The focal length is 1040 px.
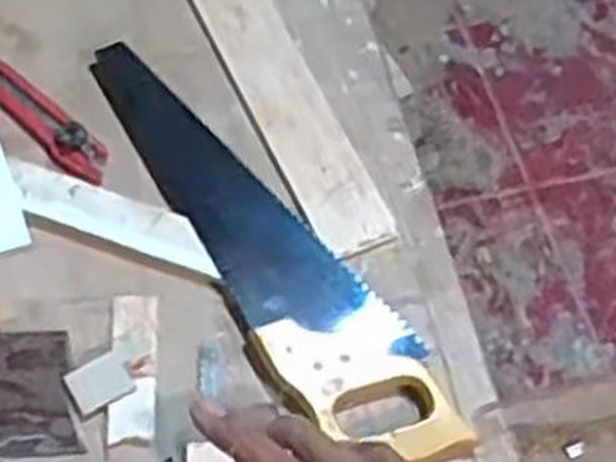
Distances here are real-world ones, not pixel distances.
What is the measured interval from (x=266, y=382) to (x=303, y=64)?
0.931 feet

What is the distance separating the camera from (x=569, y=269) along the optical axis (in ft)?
4.921

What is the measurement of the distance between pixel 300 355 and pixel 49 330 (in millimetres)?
181

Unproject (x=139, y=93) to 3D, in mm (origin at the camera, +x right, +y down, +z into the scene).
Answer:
(-137, -112, 839)

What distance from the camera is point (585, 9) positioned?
5.708 feet

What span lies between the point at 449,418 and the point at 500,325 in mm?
723

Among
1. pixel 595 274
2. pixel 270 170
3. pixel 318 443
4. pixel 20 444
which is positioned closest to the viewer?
pixel 318 443

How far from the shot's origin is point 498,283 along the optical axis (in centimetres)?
144.9

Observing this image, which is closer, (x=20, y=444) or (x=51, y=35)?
(x=20, y=444)

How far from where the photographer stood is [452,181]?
1585mm

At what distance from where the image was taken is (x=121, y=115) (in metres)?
0.831

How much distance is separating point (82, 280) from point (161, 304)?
0.061 m

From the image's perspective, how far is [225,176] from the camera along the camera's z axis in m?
0.811

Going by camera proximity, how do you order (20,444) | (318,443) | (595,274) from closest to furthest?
(318,443) < (20,444) < (595,274)

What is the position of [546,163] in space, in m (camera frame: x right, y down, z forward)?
(0.358, -0.102, 1.591)

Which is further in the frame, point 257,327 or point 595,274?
point 595,274

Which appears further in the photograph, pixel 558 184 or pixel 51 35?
pixel 558 184

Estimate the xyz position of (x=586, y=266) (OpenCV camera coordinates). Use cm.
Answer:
(39.5, 5.0, 150.5)

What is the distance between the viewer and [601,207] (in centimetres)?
156.2

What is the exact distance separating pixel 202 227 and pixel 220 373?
115mm

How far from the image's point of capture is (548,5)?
173.2cm

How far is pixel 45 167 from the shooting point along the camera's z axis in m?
0.792

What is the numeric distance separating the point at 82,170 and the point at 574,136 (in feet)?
3.321
